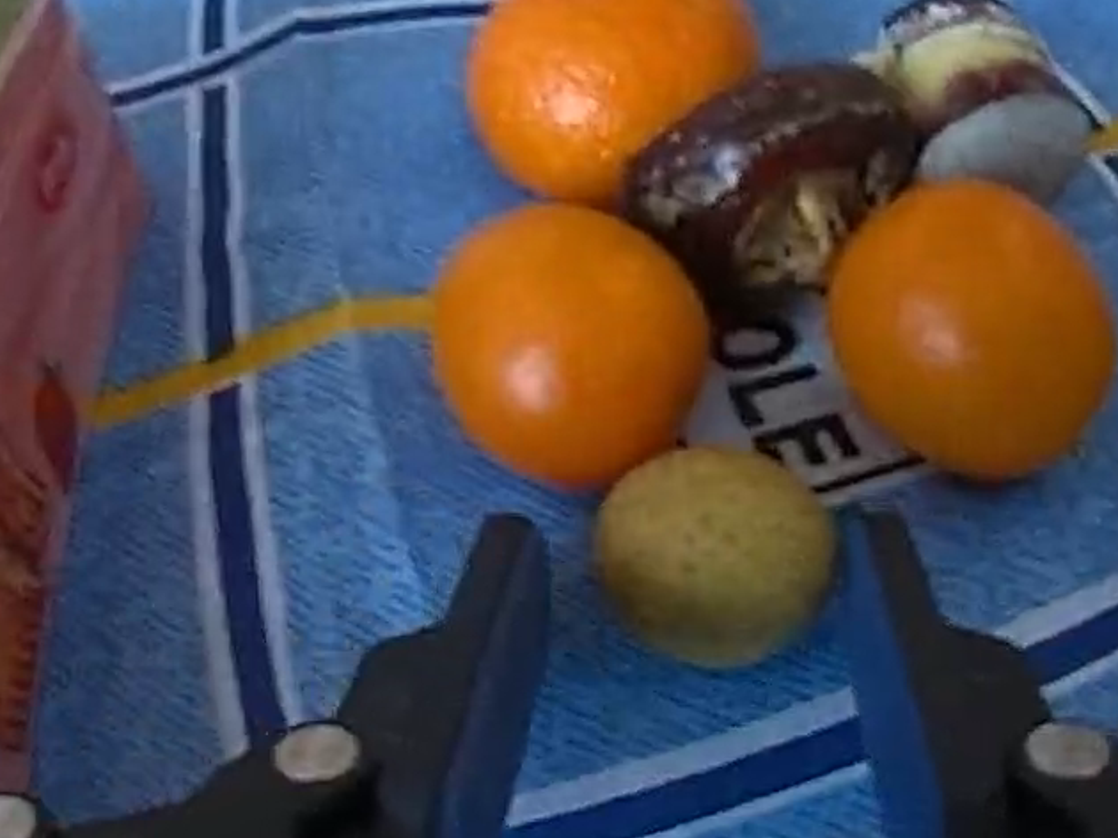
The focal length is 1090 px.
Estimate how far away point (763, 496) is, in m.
0.116
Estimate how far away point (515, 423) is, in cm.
12.7
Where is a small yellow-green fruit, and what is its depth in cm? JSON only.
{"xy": [717, 553], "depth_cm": 11.1}
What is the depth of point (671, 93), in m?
0.156
